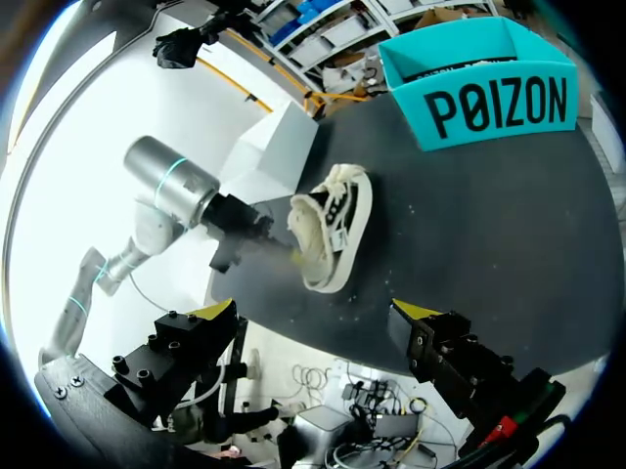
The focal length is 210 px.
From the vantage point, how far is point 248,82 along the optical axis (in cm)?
171.5

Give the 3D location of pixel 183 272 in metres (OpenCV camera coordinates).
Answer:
(-1.016, 0.313, 1.358)

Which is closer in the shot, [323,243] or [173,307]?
[323,243]

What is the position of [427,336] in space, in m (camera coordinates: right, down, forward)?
(0.044, 0.040, 0.064)

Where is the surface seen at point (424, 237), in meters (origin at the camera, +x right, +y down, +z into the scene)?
(0.173, 0.009, 0.294)

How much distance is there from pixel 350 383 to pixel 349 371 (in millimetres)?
71

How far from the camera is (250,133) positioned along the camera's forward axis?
0.77 metres

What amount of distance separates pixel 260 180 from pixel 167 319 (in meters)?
0.52

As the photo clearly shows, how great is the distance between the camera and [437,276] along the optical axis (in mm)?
257

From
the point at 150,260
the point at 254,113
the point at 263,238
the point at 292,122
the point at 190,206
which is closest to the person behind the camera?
the point at 190,206

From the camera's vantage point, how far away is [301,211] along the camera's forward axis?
370 millimetres

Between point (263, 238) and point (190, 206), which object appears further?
point (263, 238)

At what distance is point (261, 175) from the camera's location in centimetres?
52.1

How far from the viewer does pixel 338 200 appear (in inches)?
14.02

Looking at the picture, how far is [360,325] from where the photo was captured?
0.31m

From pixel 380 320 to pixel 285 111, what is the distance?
0.60m

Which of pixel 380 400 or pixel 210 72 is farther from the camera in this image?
pixel 210 72

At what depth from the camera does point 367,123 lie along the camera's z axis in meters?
0.49

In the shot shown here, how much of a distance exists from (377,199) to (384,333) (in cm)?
24.3

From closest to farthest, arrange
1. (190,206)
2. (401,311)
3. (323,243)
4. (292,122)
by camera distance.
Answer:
(401,311) → (190,206) → (323,243) → (292,122)

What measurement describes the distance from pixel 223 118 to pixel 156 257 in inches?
53.05

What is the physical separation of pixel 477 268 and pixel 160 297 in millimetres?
1754

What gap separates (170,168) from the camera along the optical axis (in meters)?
0.25
